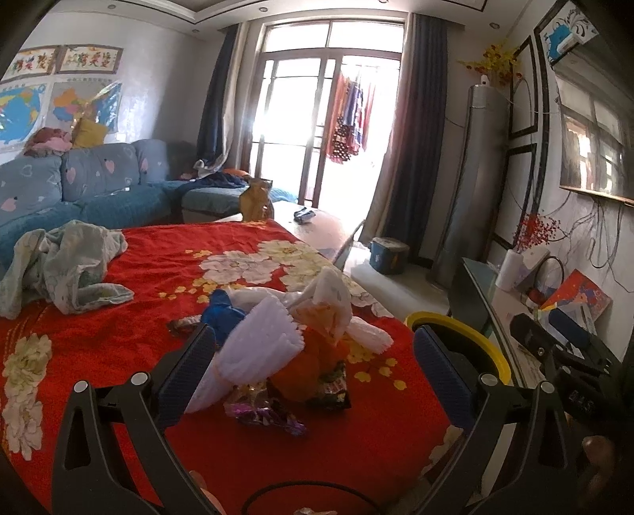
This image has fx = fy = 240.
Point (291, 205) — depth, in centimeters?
Roughly 186.0 cm from the viewpoint.

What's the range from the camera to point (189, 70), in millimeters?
2283 mm from the camera.

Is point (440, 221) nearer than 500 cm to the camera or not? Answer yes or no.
yes

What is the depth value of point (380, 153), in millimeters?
I'd say 2620 mm.

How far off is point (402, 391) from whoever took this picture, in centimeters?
The camera is 24.4 cm from point (402, 391).

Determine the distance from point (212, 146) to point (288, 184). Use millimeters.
It's about 1002 mm.

